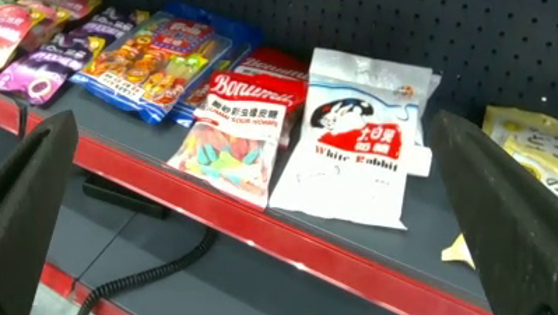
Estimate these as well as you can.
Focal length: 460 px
the point at (285, 282) vs the point at (452, 254) closest:
The point at (452, 254)
closer to camera (the point at (101, 233) vs the point at (58, 139)):
The point at (58, 139)
the point at (284, 308) depth:
86 centimeters
the point at (285, 282) → the point at (452, 254) length:
47 centimeters
the point at (245, 230) distance from viewpoint:
51 centimeters
the point at (245, 230) to the point at (284, 308) dist:
40 centimeters
